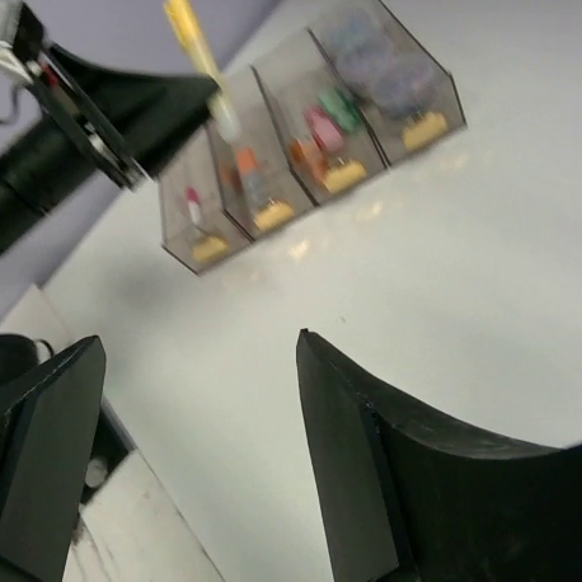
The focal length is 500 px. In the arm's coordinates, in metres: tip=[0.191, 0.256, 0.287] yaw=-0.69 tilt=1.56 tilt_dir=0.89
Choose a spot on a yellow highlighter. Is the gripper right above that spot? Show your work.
Yellow highlighter: pixel (179, 10)
Spot straight below the gripper: (439, 527)
Error right in the image ≈ -0.032 m
Error up in the image ≈ 0.292 m
Image right, in the arm's axes = (cos(yaw), sin(yaw)) = (cos(-0.69), sin(-0.69)) = (0.771, -0.637)
Image up, in the arm's axes = (-sin(yaw), cos(yaw)) = (0.637, 0.771)
Move = error right × image right + error up × image up = -0.032 × (0.771, -0.637) + 0.292 × (0.637, 0.771) = (0.161, 0.246) m
New position = tip + move = (0.191, 0.256) + (0.161, 0.246) = (0.352, 0.502) m
Distance to move = √(0.161² + 0.246²) = 0.294 m
Lined up (within 0.02 m)? 0.294 ≥ 0.02, so no
